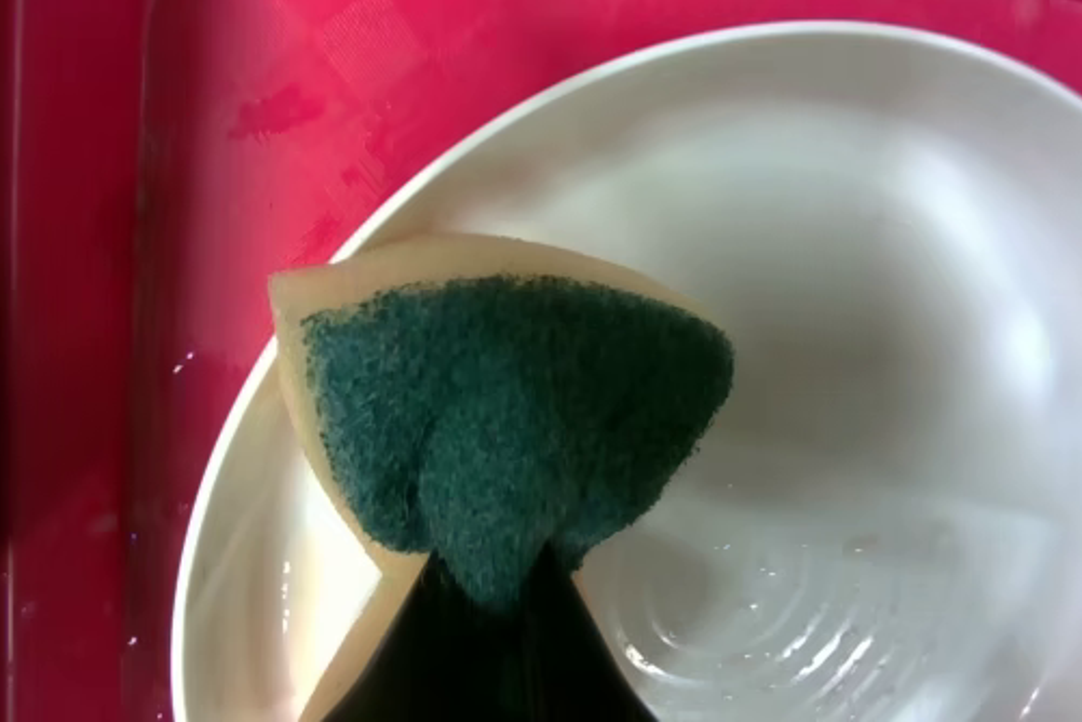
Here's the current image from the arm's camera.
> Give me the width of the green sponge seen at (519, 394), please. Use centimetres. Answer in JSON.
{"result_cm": 3.8}
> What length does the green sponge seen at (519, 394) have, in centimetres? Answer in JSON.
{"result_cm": 5.5}
